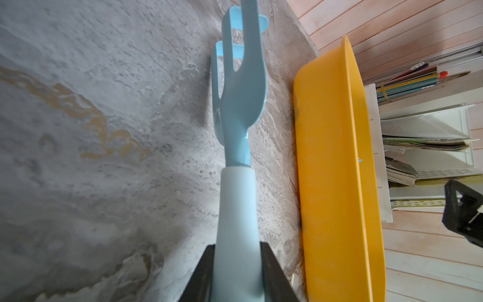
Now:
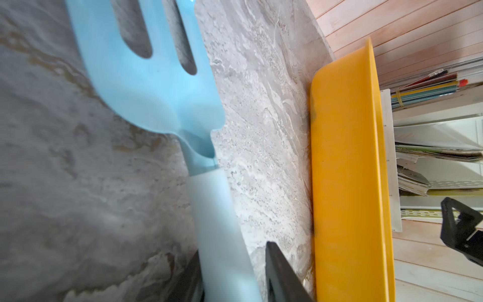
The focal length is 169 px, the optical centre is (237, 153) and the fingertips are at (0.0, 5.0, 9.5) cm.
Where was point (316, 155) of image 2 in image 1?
[300, 152]
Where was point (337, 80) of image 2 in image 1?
[317, 78]
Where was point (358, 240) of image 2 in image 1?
[341, 232]
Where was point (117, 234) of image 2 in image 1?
[89, 238]
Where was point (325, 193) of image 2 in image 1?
[310, 188]
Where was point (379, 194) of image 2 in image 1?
[359, 185]
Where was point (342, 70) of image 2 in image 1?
[321, 68]
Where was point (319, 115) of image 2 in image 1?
[302, 112]
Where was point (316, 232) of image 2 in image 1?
[304, 226]
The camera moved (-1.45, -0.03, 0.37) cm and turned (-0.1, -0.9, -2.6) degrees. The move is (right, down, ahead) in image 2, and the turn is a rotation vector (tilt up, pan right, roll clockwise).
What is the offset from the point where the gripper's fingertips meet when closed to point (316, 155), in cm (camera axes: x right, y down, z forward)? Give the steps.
Same point in image 1: (300, 152)
Lens distortion: small
Without the rotation = (300, 152) rotated by (0.1, 0.9, 2.6) degrees = (303, 155)
Disparity in x = 303 − 316 = -13 px
Pixels from centre = 303 − 237 = 66 px
Depth = (focal length × move right − pixels from centre × move ahead) / disparity = (169 × (-1.45) − 66 × 0.37) / (-13) = (-245.05 − 24.42) / (-13) = -269.47 / (-13) = 20.7 cm
Right of the camera = (x − centre x) × depth / focal length = (316 − 237) × 20.7 / 169 = 9.7 cm
Down from the camera = (y − centre y) × depth / focal length = (155 − 153) × 20.7 / 169 = 0.2 cm
From the fingertips = (right, down, depth) − fingertips = (9.7, 0.2, 20.7) − (0.0, 5.0, 9.5) = (9.7, -4.8, 11.2) cm
Between the fingers? no
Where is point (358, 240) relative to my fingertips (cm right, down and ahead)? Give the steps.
Same point in image 1: (341, 232)
Lens distortion: small
Without the rotation = (341, 232) rotated by (0.1, 0.9, 2.6) degrees = (341, 237)
Disparity in x = 341 − 358 = -17 px
Pixels from centre = 341 − 237 = 104 px
Depth = (focal length × move right − pixels from centre × move ahead) / disparity = (169 × (-1.45) − 104 × 0.37) / (-17) = (-245.05 − 38.48) / (-17) = -283.53 / (-17) = 16.7 cm
Right of the camera ≈ 11.9 cm
Down from the camera ≈ 8.0 cm
From the fingertips = (right, down, depth) − fingertips = (11.9, 8.0, 16.7) − (0.0, 5.0, 9.5) = (11.9, 3.0, 7.2) cm
Between the fingers? no
